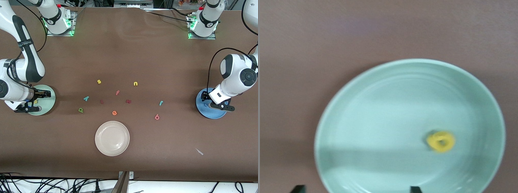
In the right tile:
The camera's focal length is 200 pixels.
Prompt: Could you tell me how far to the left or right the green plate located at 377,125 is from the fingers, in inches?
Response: right 0.6 in

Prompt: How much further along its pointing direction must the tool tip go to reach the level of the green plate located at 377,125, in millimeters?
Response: 59 mm

